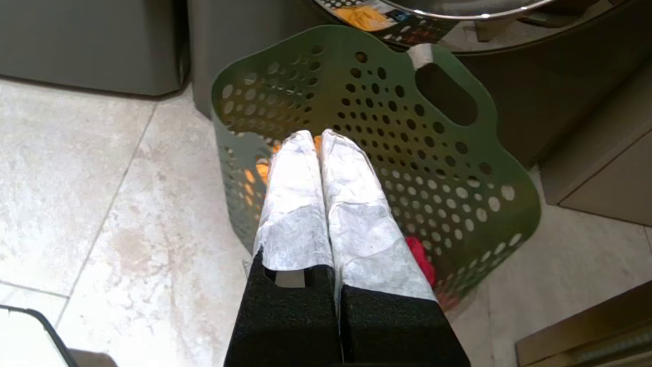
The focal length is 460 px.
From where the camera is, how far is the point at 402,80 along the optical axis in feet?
2.10

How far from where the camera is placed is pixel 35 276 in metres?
0.67

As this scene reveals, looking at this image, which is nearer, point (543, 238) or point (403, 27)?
point (403, 27)

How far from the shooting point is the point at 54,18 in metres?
0.71

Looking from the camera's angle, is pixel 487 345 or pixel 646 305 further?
pixel 487 345

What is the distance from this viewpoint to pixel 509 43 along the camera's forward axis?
2.113ft

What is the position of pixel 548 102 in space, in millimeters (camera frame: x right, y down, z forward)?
(348, -128, 754)

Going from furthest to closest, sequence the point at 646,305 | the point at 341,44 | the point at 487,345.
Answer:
the point at 487,345, the point at 341,44, the point at 646,305

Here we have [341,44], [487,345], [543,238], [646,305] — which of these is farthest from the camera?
[543,238]

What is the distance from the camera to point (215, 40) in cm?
71.6

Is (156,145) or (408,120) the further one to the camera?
(156,145)

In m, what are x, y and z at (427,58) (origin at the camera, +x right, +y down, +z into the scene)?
(0.128, -0.160, 0.596)

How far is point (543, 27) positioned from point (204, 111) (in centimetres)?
59.4

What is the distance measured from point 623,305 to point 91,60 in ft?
2.94

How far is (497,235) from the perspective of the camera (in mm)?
611

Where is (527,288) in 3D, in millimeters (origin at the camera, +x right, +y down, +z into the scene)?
(354, 186, 857)

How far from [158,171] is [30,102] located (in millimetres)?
306

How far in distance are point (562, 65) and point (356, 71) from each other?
0.970 ft

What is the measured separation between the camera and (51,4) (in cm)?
69.2

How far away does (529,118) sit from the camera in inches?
31.08

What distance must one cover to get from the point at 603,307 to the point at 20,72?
3.403 ft

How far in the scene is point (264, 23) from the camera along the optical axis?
0.68 meters

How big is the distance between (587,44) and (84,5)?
757mm
